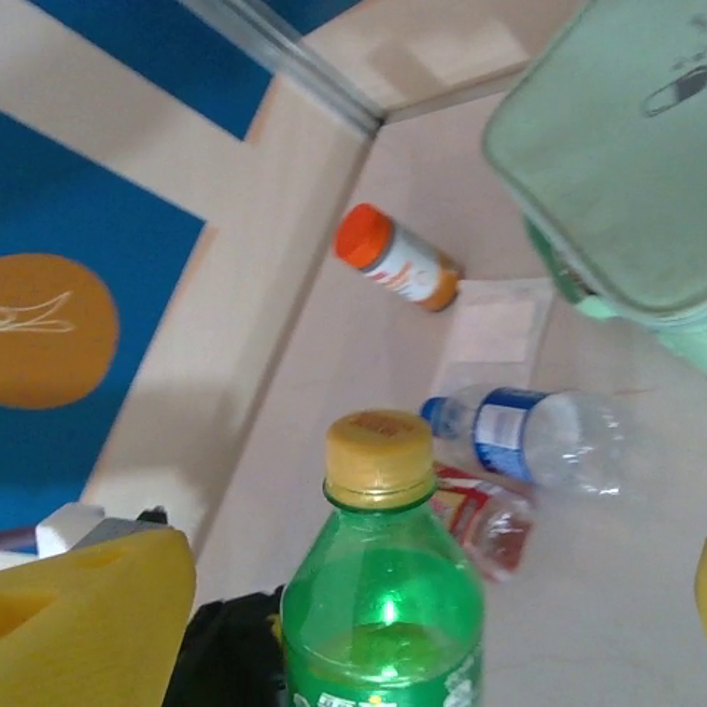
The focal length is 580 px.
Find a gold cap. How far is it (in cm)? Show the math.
Position in the image: (379, 460)
Opposite edges: (327, 459), (432, 459)
Size in pixels = 432 − 327 = 105 px
Physical size ≈ 2.8 cm
Distance = focal length × physical size / size in pixels = 580 × 2.8 / 105 = 15.5 cm
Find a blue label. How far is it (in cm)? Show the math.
Position in the image: (501, 419)
Opposite edges: (498, 472), (513, 389)
Size in pixels = √((513 − 498)² + (472 − 389)²) = 84 px
Physical size ≈ 5.2 cm
Distance = focal length × physical size / size in pixels = 580 × 5.2 / 84 = 35.9 cm
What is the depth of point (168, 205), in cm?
65.4
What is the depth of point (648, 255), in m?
0.28
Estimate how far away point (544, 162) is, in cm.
36.6
